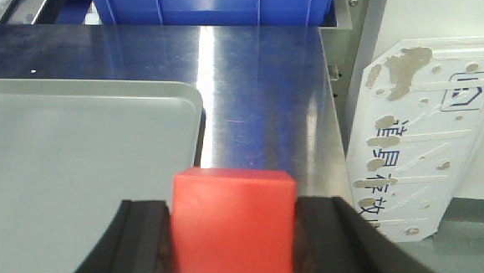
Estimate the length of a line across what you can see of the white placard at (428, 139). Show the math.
Physical size ≈ 27.8 cm
Edges: (350, 139), (482, 139)
Size in pixels = 482 - 350 = 132 px
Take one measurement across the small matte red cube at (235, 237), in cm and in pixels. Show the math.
Physical size ≈ 3.1 cm
Edges: (171, 235), (292, 240)
Size in pixels = √((292 - 171)² + (240 - 235)²) = 121 px
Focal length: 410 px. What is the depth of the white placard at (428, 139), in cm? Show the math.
Distance = focal length × physical size / size in pixels = 410 × 27.8 / 132 = 86.3 cm
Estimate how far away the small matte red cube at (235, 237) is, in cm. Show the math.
Distance = focal length × physical size / size in pixels = 410 × 3.1 / 121 = 10.5 cm
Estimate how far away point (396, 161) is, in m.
0.91
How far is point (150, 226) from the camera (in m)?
0.10
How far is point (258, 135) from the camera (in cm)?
39.1
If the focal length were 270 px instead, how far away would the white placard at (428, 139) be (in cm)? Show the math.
Distance = focal length × physical size / size in pixels = 270 × 27.8 / 132 = 56.9 cm
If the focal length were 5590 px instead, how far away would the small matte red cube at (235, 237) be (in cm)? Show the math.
Distance = focal length × physical size / size in pixels = 5590 × 3.1 / 121 = 143.2 cm
